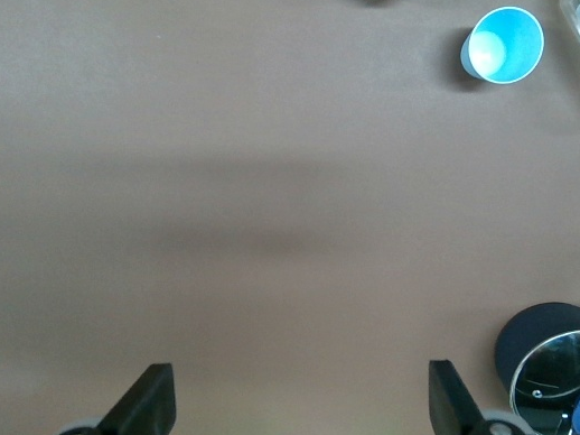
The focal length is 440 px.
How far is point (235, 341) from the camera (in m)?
0.645
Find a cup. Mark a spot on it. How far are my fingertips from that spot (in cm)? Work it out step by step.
Where the fingertips would meet: at (303, 367), depth ~ 16.4 cm
Cup: at (502, 51), depth ~ 52.4 cm
Forward = object depth - fingertip depth = 52.4 - 16.4 = 36.0 cm
Right of the fingertips ~ 21.8 cm
Down from the fingertips ~ -25.2 cm
Distance = sqrt(forward**2 + right**2 + down**2) = sqrt(36.0**2 + 21.8**2 + (-25.2)**2) = 49.1 cm
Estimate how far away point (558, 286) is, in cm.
59.8
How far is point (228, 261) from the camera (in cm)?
61.6
